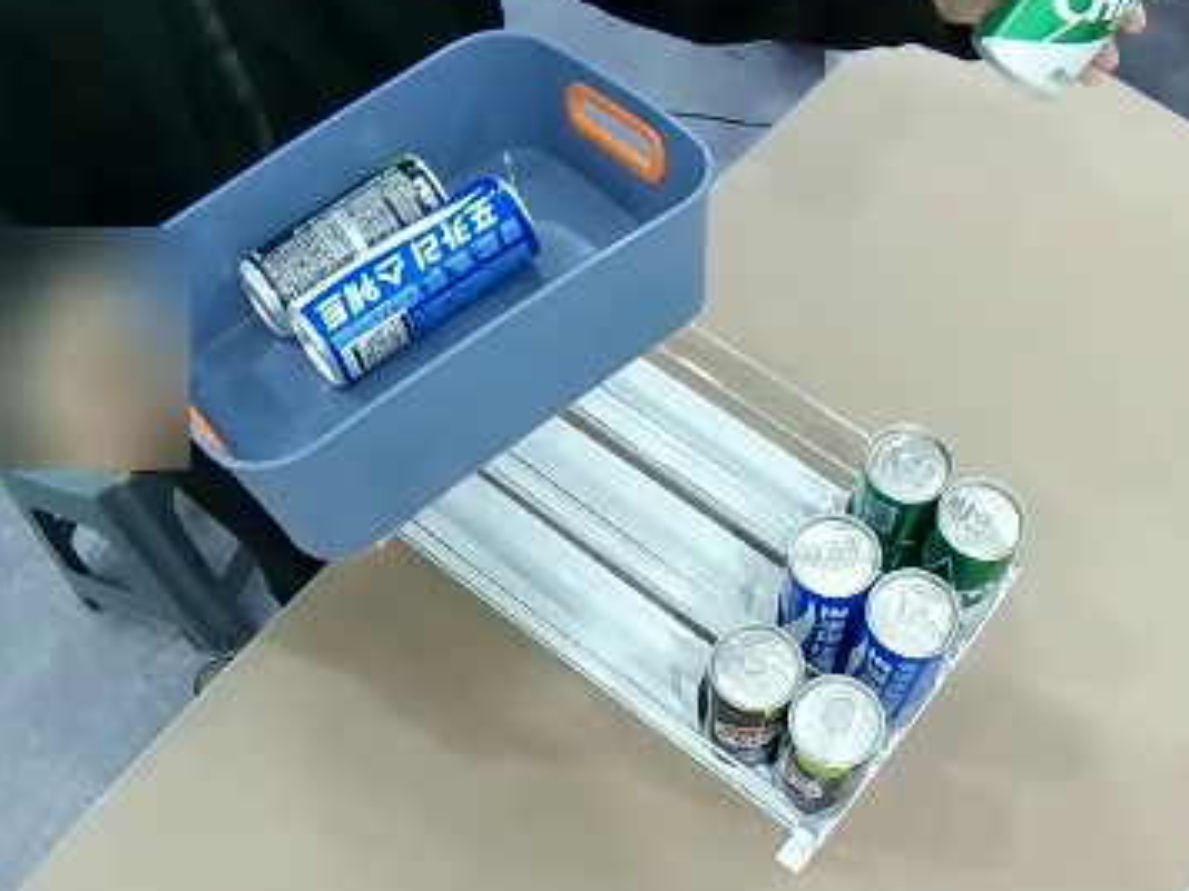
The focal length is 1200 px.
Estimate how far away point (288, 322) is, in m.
0.603
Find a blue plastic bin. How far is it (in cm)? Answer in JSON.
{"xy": [342, 465], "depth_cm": 53.2}
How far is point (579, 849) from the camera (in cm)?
73.5
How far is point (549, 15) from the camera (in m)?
2.355
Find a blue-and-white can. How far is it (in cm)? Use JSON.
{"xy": [432, 268], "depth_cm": 59.8}
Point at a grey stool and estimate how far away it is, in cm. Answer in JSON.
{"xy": [172, 585], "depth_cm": 162.8}
